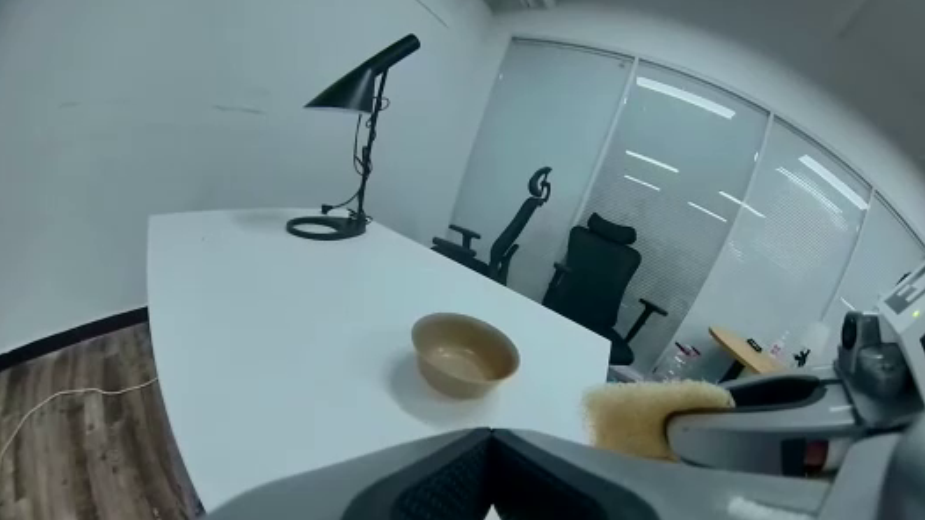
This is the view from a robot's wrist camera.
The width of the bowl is 11 cm.
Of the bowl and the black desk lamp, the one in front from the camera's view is the bowl.
